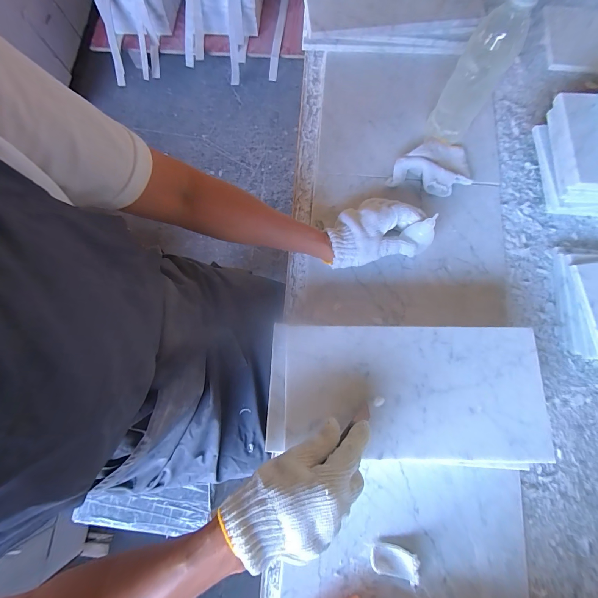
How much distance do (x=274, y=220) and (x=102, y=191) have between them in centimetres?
18.9

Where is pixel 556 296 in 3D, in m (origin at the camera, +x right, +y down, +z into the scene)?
(0.399, -0.004, 0.444)

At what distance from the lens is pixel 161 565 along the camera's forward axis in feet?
0.779

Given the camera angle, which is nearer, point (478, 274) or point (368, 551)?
point (368, 551)

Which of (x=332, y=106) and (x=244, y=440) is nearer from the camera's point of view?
(x=244, y=440)

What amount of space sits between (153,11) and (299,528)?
1.985m

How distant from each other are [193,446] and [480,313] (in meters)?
0.470

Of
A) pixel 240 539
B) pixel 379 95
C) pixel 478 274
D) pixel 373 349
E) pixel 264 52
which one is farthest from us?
pixel 264 52

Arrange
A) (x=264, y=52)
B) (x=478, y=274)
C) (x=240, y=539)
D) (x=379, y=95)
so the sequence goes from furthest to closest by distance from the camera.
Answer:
(x=264, y=52) → (x=379, y=95) → (x=478, y=274) → (x=240, y=539)

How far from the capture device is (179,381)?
37.2cm

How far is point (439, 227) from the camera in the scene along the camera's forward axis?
0.465 meters

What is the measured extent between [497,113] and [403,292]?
0.399 m

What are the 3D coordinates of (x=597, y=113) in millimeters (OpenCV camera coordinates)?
(436, -270, 419)

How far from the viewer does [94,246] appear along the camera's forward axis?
22.2 centimetres

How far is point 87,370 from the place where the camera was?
7.61 inches

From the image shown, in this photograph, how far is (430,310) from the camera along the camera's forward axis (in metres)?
0.432

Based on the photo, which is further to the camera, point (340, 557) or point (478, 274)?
point (478, 274)

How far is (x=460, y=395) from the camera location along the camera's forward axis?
338 mm

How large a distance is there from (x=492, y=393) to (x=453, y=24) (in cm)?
62.2

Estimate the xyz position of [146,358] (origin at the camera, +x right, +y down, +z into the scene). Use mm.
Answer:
(-144, 56, 271)

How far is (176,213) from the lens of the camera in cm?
32.9

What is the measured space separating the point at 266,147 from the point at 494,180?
1.208 m

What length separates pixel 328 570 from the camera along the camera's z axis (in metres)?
0.358
